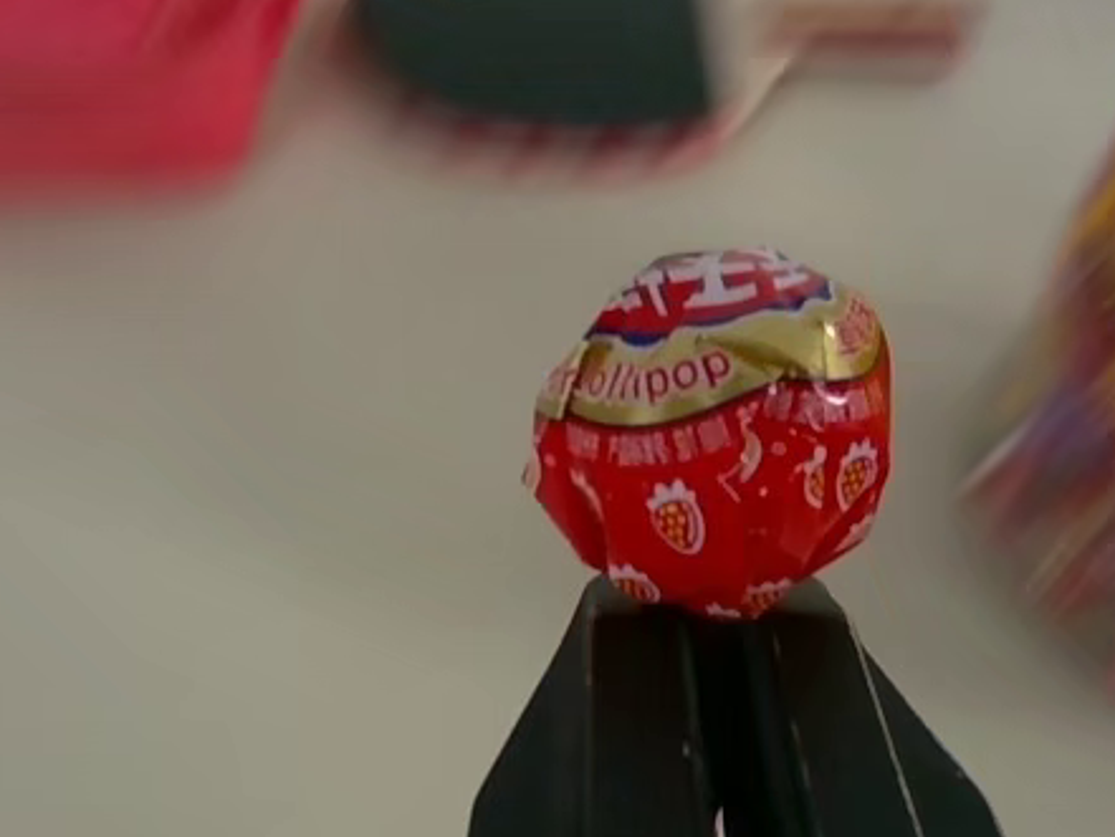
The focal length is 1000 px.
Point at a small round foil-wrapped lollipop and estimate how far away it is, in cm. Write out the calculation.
Position in the image: (709, 466)
Opposite edges: (609, 574), (844, 289)
Size in the image = sqrt((844 - 609)^2 + (574 - 289)^2) = 369 px
Real size ≈ 3.0 cm
Distance from the camera = focal length * real size / size in the image = 1000 * 3.0 / 369 = 8.1 cm
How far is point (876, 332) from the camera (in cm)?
8.1
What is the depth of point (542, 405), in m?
0.084
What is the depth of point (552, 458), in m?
0.081
